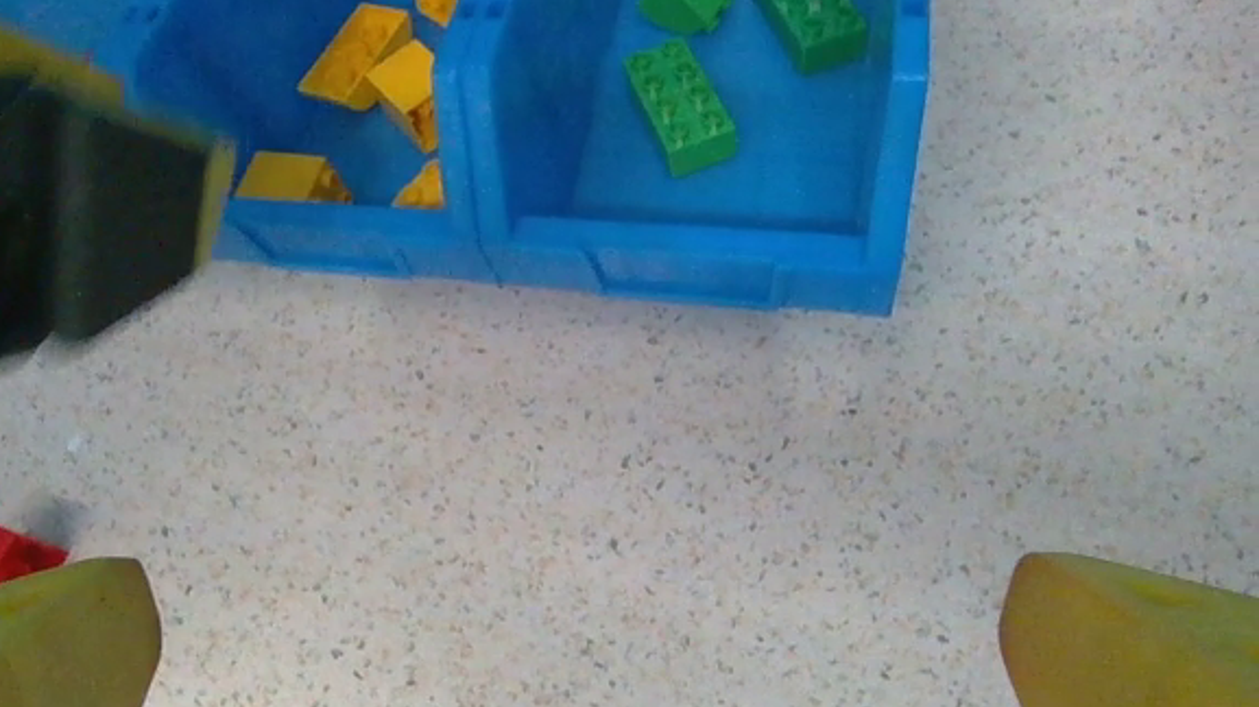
Suppose the yellow brick at (x=374, y=33) was accidentally set down in the green brick at (x=688, y=121)'s spot. To return it, should it go right or left in this view? -> left
Seen from the camera, is the motion left or right when the hand shifts sideways from where the yellow brick at (x=374, y=33) is to where the green brick at (x=688, y=121) is? -> right
